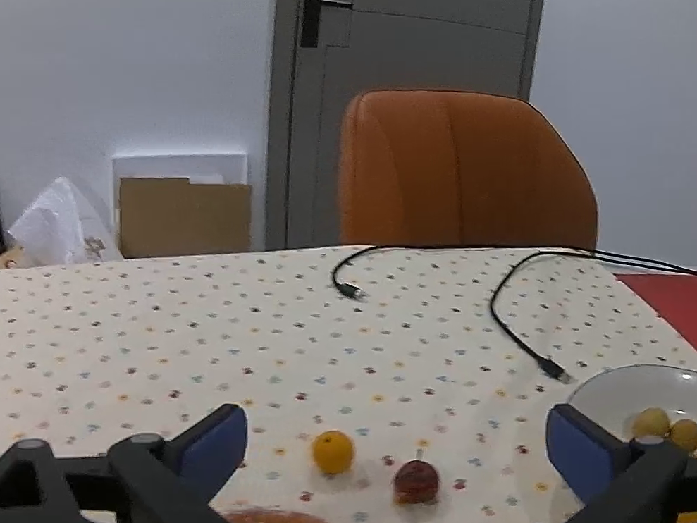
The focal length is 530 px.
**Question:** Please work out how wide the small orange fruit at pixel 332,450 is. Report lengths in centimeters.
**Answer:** 2.5 centimeters

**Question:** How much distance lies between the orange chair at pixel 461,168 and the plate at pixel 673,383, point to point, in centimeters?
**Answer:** 49.6 centimeters

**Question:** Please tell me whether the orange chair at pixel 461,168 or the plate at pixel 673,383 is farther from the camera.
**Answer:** the orange chair

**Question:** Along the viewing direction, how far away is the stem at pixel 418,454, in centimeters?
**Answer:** 31.2 centimeters

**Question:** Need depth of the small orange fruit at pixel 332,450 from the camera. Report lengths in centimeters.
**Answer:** 28.8 centimeters

